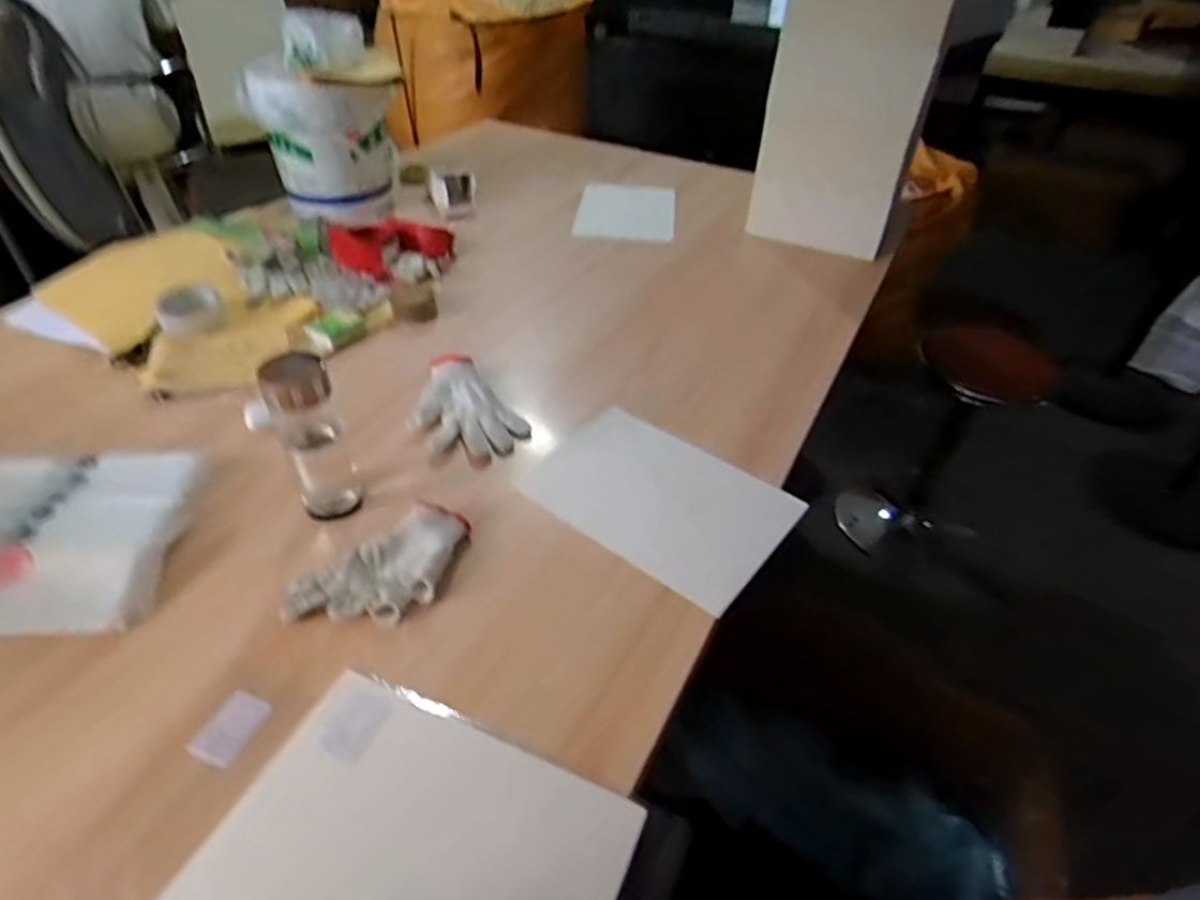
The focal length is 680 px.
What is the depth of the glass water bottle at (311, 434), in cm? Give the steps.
Edge pixels: (276, 354), (325, 520)
Physical size: about 18.1 cm
Size in the image = sqrt((325 - 276)^2 + (520 - 354)^2) = 173 px
Depth = focal length * physical size / size in the image = 680 * 18.1 / 173 = 71.1 cm
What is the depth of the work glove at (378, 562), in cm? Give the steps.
Edge pixels: (285, 620), (458, 513)
Physical size: about 20.3 cm
Size in the image = sqrt((458 - 285)^2 + (620 - 513)^2) = 203 px
Depth = focal length * physical size / size in the image = 680 * 20.3 / 203 = 68.0 cm
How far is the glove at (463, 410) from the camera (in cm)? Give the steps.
Edge pixels: (432, 363), (512, 453)
Physical size: about 15.5 cm
Size in the image = sqrt((512 - 432)^2 + (453 - 363)^2) = 120 px
Depth = focal length * physical size / size in the image = 680 * 15.5 / 120 = 87.8 cm
